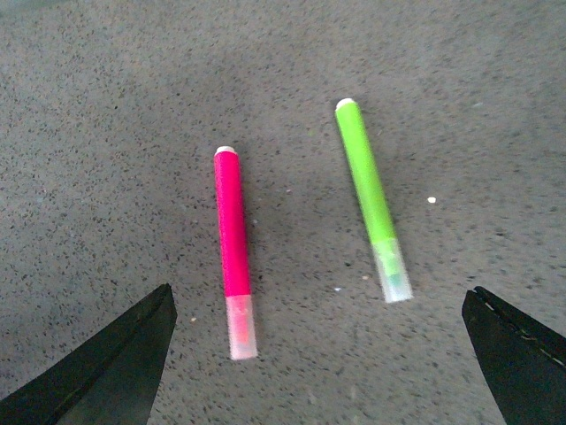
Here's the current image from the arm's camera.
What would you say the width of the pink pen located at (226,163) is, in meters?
0.015 m

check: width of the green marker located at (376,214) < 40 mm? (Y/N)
Y

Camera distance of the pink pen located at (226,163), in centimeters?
22.3 cm

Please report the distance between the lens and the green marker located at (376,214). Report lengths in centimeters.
20.6 cm

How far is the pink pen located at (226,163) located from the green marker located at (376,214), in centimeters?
9.7 cm

